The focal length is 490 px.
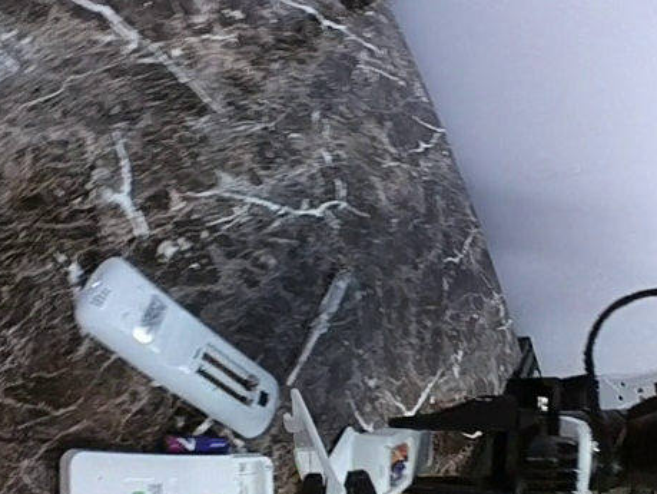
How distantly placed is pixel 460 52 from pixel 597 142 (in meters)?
0.296

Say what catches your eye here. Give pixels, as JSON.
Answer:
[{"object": "thin white battery cover", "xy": [307, 451]}]

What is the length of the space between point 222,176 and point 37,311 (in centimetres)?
17.3

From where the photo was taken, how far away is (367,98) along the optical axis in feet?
1.938

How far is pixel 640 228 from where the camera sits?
0.718 m

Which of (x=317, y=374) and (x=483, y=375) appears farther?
(x=483, y=375)

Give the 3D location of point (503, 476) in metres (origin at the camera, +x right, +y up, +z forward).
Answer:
(0.115, -0.151, 0.286)

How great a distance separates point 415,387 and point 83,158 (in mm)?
375

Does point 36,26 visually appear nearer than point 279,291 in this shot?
Yes

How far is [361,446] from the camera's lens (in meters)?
0.233

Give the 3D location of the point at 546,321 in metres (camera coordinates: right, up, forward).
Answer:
(0.399, -0.139, 0.838)

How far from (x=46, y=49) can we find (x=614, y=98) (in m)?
0.800

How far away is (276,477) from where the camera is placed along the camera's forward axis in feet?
1.013

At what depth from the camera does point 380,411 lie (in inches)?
16.68

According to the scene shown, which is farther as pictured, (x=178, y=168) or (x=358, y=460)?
(x=178, y=168)

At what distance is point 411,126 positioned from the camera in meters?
0.676

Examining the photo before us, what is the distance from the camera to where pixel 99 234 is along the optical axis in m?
0.259

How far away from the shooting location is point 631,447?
0.247 meters
